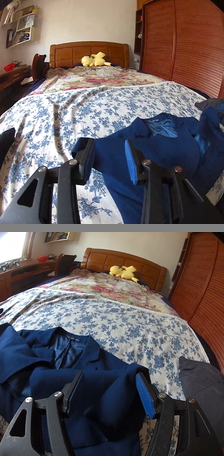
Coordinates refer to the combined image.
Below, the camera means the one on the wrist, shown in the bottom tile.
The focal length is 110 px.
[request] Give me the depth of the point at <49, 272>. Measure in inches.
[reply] It's roughly 49.4in from the lens.
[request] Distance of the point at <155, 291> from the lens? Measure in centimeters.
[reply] Looks like 155.0cm.
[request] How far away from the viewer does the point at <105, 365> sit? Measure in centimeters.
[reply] It's about 28.0cm away.
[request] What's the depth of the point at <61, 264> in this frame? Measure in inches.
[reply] It's roughly 37.4in from the lens.
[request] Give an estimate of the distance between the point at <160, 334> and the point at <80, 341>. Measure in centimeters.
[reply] My estimate is 39.3cm.
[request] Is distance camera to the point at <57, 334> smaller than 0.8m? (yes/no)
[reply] yes
